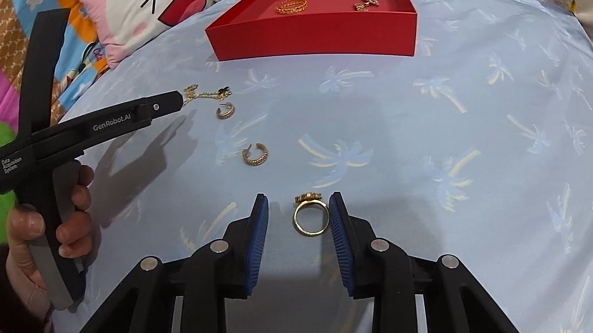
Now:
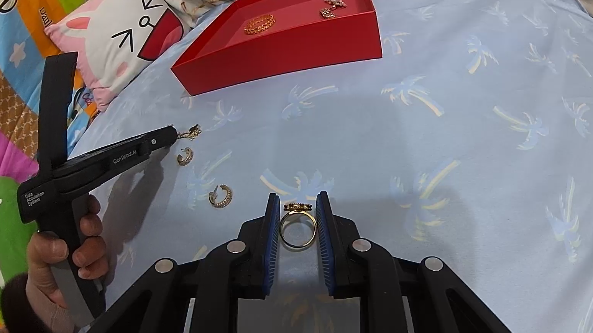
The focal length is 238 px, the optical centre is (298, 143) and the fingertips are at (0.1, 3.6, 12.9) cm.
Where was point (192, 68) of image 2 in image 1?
[224, 33]
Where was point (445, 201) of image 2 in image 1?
[469, 181]
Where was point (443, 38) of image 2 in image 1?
[467, 50]
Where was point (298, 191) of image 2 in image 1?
[338, 156]
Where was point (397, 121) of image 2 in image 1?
[427, 110]
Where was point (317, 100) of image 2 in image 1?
[355, 81]
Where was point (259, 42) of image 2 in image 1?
[295, 20]
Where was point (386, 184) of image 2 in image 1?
[419, 160]
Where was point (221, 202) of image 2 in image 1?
[256, 161]
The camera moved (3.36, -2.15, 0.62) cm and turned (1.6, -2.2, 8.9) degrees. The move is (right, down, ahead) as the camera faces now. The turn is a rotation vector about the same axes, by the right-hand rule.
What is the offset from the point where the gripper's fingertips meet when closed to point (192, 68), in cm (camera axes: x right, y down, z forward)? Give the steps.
In image 1: (224, 33)
Lens distortion: too large to triangulate
Depth by eye ~ 25.1 cm
Right of the camera ~ -12.5 cm
Down from the camera ~ -8.9 cm
Offset = (right, down, depth) - fingertips = (-12.5, -8.9, 25.1) - (0.1, 3.6, 12.9) = (-12.6, -12.5, 12.2) cm
Between the fingers? no
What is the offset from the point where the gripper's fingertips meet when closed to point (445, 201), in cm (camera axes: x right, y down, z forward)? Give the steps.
In image 1: (469, 181)
Lens distortion: too large to triangulate
Depth by eye ~ 11.0 cm
Right of the camera ~ 8.2 cm
Down from the camera ~ 3.2 cm
Offset = (right, down, depth) - fingertips = (8.2, 3.2, 11.0) - (0.1, 3.6, 12.9) = (8.1, -0.4, -1.9) cm
Between the fingers? no
